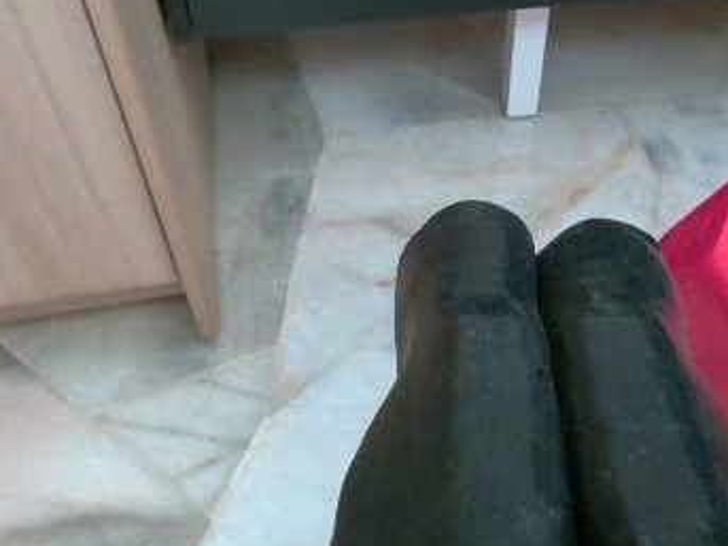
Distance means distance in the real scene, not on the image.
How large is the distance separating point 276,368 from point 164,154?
238 millimetres

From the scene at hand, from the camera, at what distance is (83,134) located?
0.628 metres

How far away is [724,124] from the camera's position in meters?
1.007

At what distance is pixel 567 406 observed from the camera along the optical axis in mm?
67

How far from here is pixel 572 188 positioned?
949 mm

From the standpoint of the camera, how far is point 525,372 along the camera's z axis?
0.218 feet

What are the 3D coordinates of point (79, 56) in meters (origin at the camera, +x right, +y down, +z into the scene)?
(-0.183, -0.141, 0.577)

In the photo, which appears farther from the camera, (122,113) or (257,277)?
(257,277)

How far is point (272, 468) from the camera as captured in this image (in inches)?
29.72

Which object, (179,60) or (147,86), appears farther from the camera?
(179,60)

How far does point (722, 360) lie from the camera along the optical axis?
0.308 metres

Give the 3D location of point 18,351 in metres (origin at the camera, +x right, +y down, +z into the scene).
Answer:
(-0.318, 0.072, 0.845)

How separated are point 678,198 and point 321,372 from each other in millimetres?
443

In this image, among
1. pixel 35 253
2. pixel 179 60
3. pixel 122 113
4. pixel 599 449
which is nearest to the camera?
pixel 599 449

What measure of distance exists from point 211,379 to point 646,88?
2.120 ft

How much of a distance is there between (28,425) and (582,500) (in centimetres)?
80.4

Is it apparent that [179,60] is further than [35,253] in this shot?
Yes

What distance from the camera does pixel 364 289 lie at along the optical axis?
871 millimetres

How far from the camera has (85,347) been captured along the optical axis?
2.770 feet

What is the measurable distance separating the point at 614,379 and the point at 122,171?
2.071 ft

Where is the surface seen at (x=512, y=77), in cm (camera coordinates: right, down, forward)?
(17.2, -22.6, 97.9)

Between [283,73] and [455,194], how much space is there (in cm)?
30.1

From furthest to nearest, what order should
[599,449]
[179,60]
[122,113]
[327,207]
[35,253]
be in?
[327,207]
[179,60]
[35,253]
[122,113]
[599,449]
